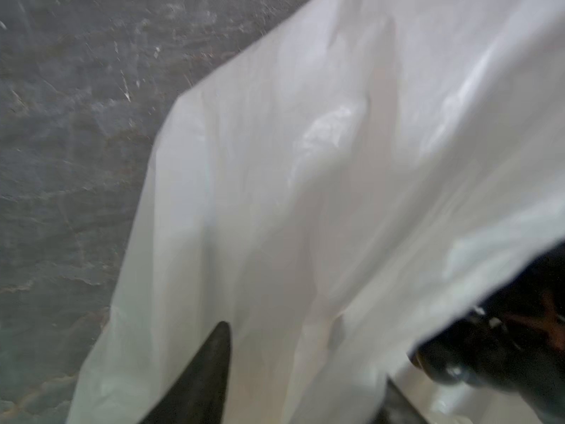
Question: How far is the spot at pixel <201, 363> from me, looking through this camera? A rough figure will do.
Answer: 0.07 m

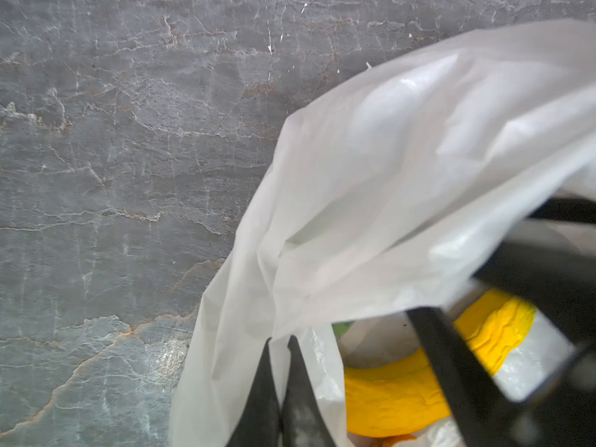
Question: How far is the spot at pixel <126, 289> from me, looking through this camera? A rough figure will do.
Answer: 0.15 m

